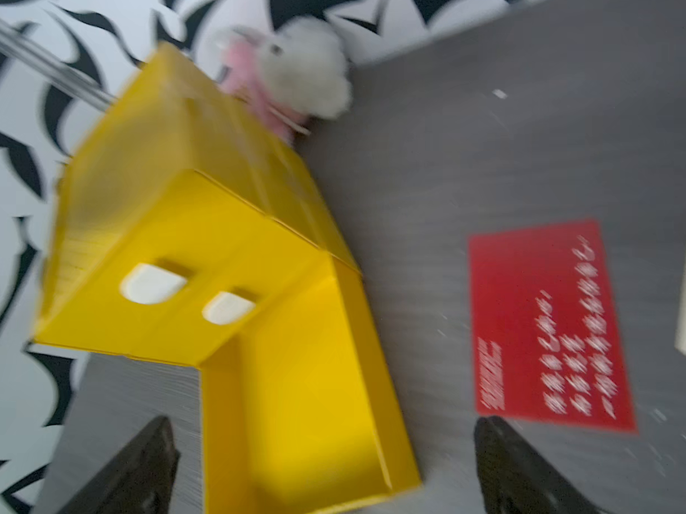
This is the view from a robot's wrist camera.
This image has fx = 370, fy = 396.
teleop check: sideways distance from claw to the red postcard located at <548, 359>?
A. 15.6 centimeters to the right
B. 15.6 centimeters to the left
-> A. 15.6 centimeters to the right
How far forward until the jaws are level with the red postcard located at <548, 359>?
A. 22.3 centimeters
B. 14.1 centimeters
-> B. 14.1 centimeters
